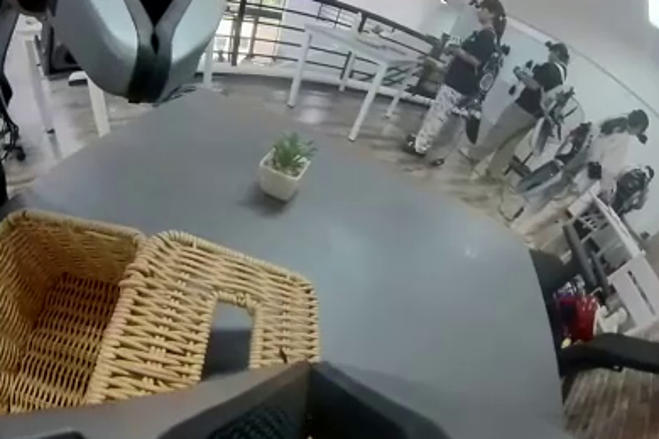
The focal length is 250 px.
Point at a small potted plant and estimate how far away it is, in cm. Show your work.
Position in the image: (288, 161)
Endpoints: (270, 194), (298, 134)
Apparent size = √((298 - 270)² + (194 - 134)²) = 66 px
True size ≈ 8.3 cm
Depth = focal length × true size / apparent size = 250 × 8.3 / 66 = 31.4 cm
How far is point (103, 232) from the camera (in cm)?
14.4
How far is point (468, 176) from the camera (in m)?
2.572
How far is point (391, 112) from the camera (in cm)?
294.5
